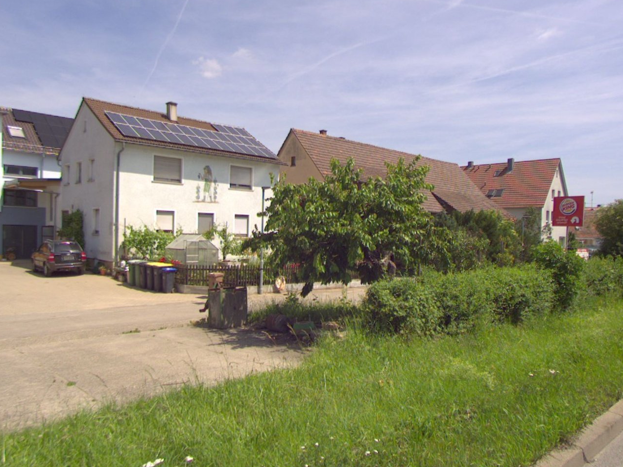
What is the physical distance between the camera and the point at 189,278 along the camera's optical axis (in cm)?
1873

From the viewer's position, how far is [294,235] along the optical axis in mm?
9599

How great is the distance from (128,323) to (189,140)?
53.9ft

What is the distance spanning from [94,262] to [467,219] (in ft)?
75.7

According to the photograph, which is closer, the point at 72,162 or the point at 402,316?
the point at 402,316

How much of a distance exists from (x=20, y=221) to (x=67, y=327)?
79.8 ft

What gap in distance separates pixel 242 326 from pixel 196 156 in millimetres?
17032

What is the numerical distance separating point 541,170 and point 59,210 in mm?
53977

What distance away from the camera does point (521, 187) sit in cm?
6068

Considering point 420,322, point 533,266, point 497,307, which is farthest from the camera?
point 533,266

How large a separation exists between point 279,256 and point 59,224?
81.4 feet

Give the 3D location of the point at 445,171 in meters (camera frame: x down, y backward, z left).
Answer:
(-6.18, -51.32, -13.84)

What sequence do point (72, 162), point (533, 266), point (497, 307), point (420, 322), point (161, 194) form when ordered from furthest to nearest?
1. point (72, 162)
2. point (161, 194)
3. point (533, 266)
4. point (497, 307)
5. point (420, 322)

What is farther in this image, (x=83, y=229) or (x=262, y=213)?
(x=83, y=229)

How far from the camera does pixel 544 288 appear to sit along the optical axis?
1187 cm

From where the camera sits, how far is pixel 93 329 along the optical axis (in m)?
11.2

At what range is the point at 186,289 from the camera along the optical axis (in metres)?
18.5

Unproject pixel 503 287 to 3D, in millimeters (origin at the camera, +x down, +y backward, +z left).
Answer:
(1103, -10509, -4072)

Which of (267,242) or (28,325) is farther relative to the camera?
(28,325)

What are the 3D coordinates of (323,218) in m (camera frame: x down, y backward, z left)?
(-0.29, -9.47, -0.23)

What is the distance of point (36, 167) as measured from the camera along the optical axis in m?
32.1

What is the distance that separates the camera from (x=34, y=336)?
10144mm

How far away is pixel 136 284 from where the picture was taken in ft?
66.7
